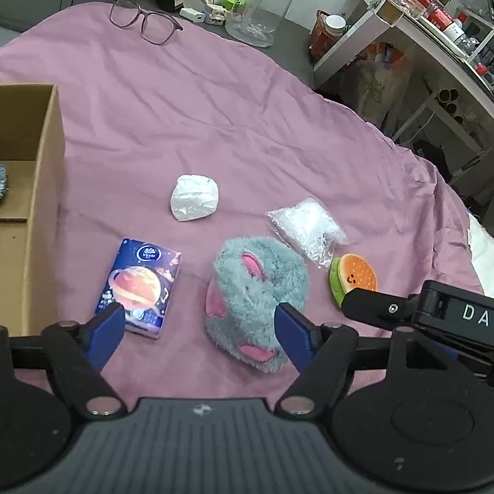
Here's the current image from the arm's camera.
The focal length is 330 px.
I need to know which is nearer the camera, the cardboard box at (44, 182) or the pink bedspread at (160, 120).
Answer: cardboard box
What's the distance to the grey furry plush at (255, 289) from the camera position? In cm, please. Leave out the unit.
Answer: 22.7
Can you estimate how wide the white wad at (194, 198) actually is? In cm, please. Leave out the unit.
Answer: 4.5
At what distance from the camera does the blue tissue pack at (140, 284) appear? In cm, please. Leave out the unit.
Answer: 24.9
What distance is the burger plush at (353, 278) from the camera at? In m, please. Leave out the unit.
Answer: 0.294
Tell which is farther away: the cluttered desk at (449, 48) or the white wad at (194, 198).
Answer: cluttered desk
